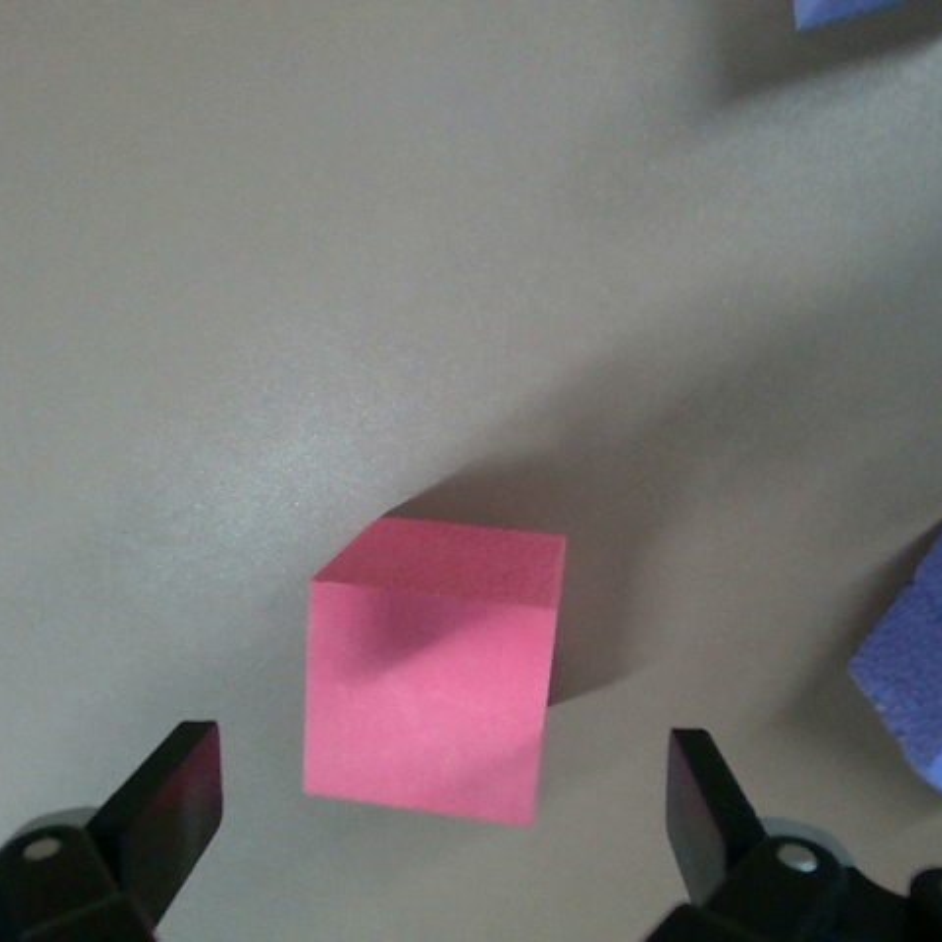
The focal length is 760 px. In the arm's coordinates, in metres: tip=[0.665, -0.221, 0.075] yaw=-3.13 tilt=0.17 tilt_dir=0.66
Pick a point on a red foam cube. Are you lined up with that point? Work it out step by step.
Red foam cube: pixel (432, 617)
Going straight down, the gripper lands at: (463, 716)
Offset right in the picture ≈ -0.007 m
Offset up in the picture ≈ 0.026 m
Picture right, in the arm's axes = (cos(yaw), sin(yaw)) = (cos(-3.13), sin(-3.13)) = (-1.000, -0.012)
Picture up, in the arm's axes = (-sin(yaw), cos(yaw)) = (0.012, -1.000)
Move = offset right · picture right + offset up · picture up = -0.007 · (-1.000, -0.012) + 0.026 · (0.012, -1.000) = (0.007, -0.026) m
Goal = tip + move = (0.665, -0.221) + (0.007, -0.026) = (0.672, -0.247) m
Distance to move = √(0.007² + (-0.026)²) = 0.027 m
Lined up (within 0.02 m)? 0.027 ≥ 0.02, so no
